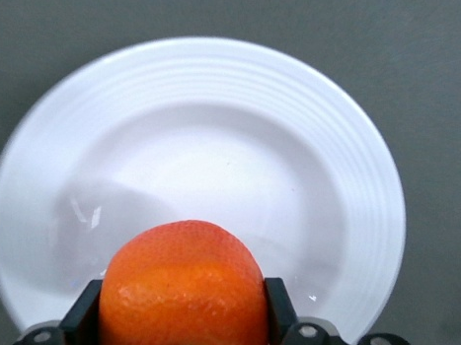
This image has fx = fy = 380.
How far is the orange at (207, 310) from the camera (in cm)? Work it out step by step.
Real size: about 5.8 cm
Edge pixels: (100, 310), (267, 310)
Size in pixels = 267 - 100 = 167 px
Depth = focal length * real size / size in pixels = 380 * 5.8 / 167 = 13.2 cm
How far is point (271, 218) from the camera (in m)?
0.222
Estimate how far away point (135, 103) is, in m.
0.195
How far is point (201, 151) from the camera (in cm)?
21.1
